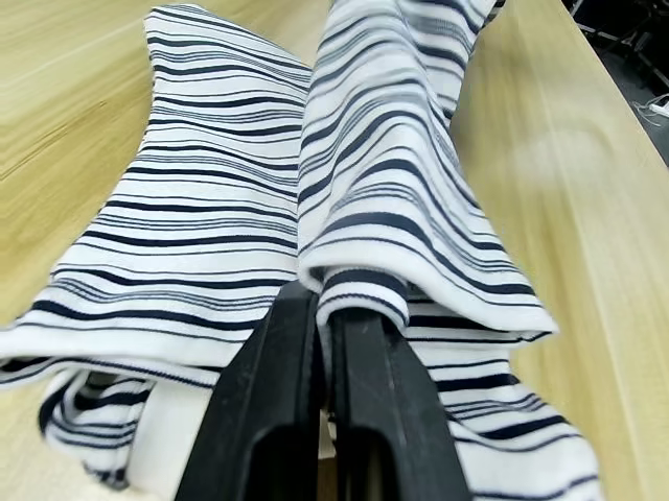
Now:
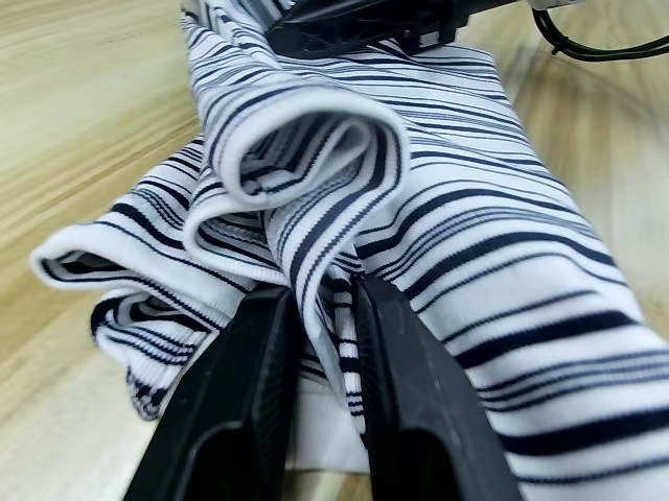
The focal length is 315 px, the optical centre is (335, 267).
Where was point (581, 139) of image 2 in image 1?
hidden
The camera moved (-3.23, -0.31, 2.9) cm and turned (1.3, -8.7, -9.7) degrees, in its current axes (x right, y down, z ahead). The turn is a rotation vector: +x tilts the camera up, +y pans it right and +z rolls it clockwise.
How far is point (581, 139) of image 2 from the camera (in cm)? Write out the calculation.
Match in image 1: hidden, so can't triangulate
Depth by eye ≈ 18.4 cm
